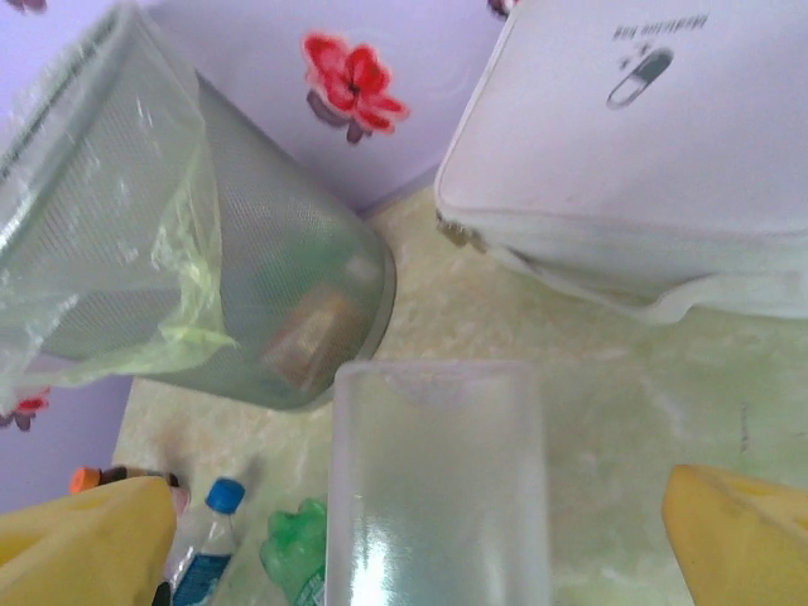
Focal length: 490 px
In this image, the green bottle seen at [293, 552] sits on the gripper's left.
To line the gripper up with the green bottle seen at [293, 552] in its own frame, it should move 81 millimetres to the left and 228 millimetres down.
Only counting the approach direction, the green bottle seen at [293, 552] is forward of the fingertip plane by 168 millimetres.
